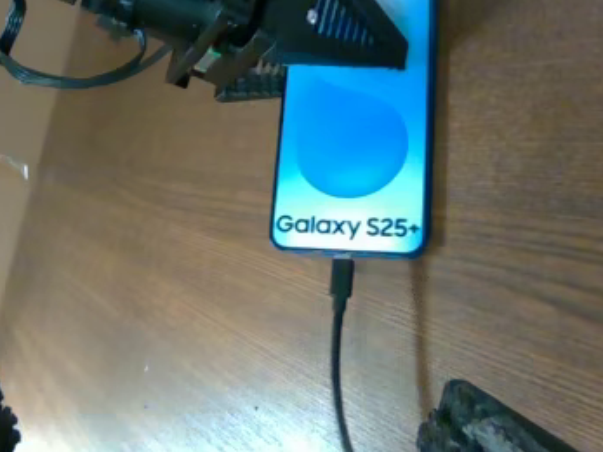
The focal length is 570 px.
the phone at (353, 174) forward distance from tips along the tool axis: 8 in
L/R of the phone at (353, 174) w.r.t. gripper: right
